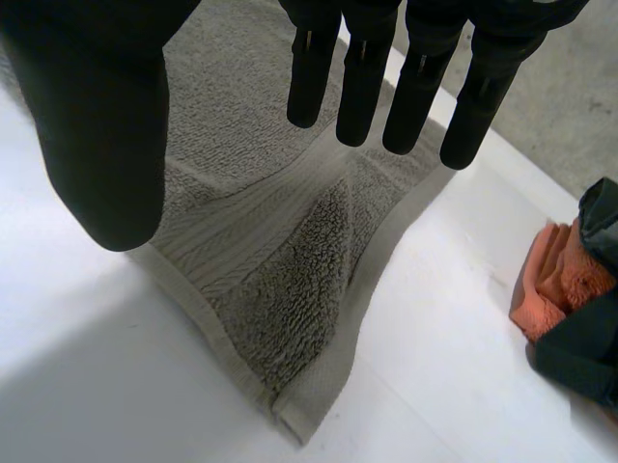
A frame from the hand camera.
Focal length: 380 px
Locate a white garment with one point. This photo doesn't show any white garment.
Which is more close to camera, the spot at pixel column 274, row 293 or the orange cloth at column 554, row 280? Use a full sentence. From the camera's viewpoint, the closer of the spot at pixel column 274, row 293 and the orange cloth at column 554, row 280 is the spot at pixel column 274, row 293.
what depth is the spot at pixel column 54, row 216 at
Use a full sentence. In camera coordinates, the spot at pixel column 54, row 216 has a depth of 6.1 inches.
